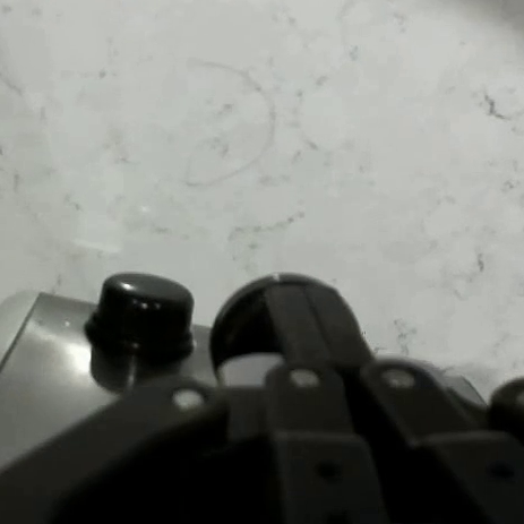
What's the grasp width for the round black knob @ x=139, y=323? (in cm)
2.5 cm
